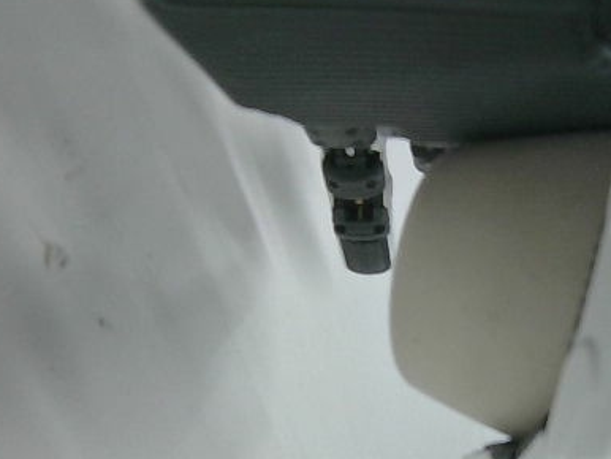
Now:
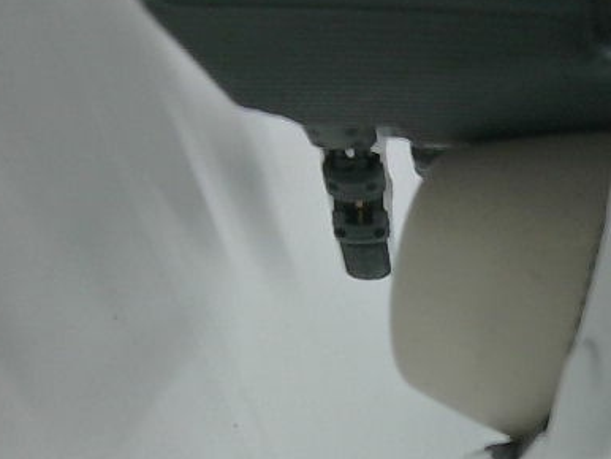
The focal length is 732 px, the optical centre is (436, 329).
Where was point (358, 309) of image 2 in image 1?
[413, 416]
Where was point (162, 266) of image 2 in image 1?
[263, 408]
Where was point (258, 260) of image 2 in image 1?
[335, 386]
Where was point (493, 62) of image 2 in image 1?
on the gripper
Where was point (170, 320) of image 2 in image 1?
[270, 456]
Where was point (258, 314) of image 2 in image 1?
[336, 436]
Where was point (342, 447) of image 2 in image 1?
out of view
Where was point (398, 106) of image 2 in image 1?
on the gripper
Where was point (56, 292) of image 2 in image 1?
[186, 448]
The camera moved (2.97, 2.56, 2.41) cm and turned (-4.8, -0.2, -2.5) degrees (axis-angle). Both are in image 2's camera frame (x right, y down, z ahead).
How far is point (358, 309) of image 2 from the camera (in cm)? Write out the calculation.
In image 1: (413, 416)
Lens distortion: small
Corrected for the turn = (413, 416) rotated by (4.8, 0.2, 2.5) degrees = (413, 353)
Parallax in x = 413 - 358 = 55 px
Pixels from centre = 413 - 436 = -23 px
Depth = (focal length * move right - pixels from centre * move ahead) / parallax = (732 * 2.97 - (-23) * 2.41) / 55 = (2174.04 - (-55.43)) / 55 = 2229.47 / 55 = 40.5 cm
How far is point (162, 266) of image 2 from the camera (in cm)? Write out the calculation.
In image 1: (263, 408)
Lens distortion: small
Corrected for the turn = (263, 408) rotated by (4.8, 0.2, 2.5) degrees = (265, 339)
Parallax in x = 265 - 162 = 103 px
Pixels from centre = 265 - 436 = -171 px
Depth = (focal length * move right - pixels from centre * move ahead) / parallax = (732 * 2.97 - (-171) * 2.41) / 103 = (2174.04 - (-412.11)) / 103 = 2586.15 / 103 = 25.1 cm
